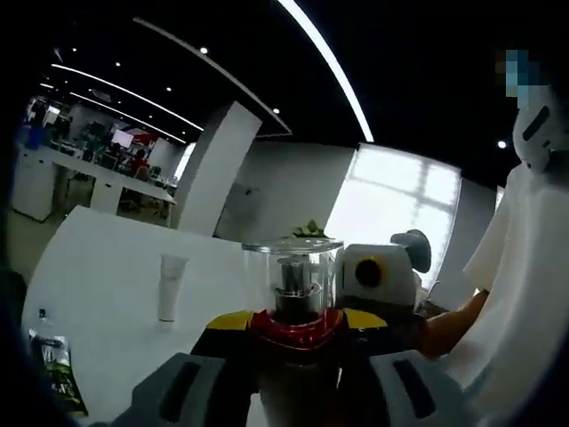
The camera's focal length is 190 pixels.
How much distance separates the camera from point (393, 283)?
That's 0.12 metres.
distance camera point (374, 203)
Somewhere near 2.44 metres.
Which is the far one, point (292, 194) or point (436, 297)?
Point (292, 194) is deeper.
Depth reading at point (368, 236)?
About 2.40 metres from the camera.
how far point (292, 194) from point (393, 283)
Roughly 3.01 metres.
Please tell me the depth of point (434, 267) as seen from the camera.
I'd estimate 1.85 metres.
